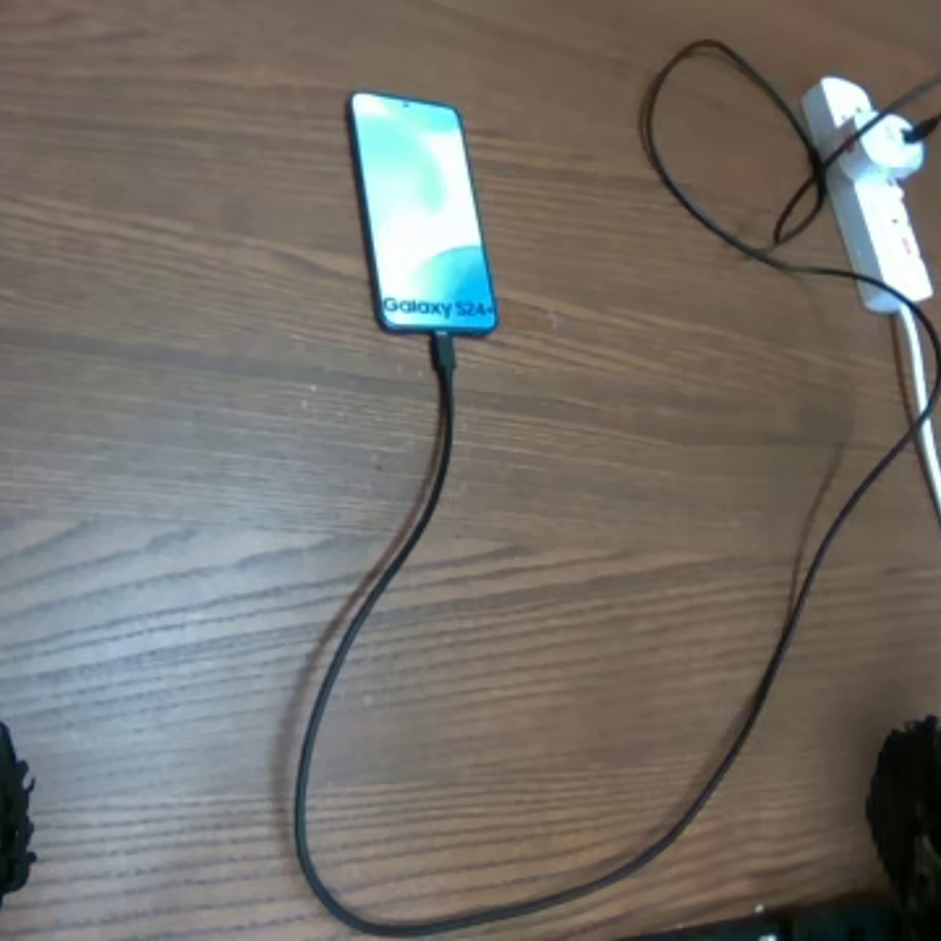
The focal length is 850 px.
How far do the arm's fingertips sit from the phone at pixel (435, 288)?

16.5in

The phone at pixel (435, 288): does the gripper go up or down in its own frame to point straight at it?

down

